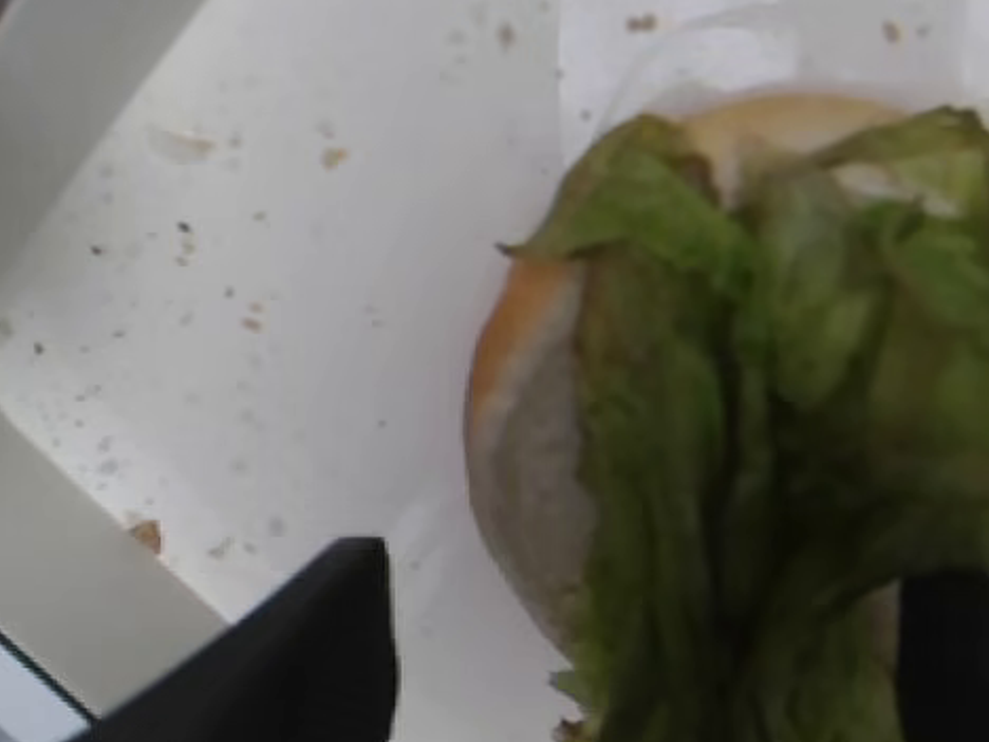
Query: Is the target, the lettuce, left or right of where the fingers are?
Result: Right.
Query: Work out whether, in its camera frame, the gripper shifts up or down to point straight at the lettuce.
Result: Up.
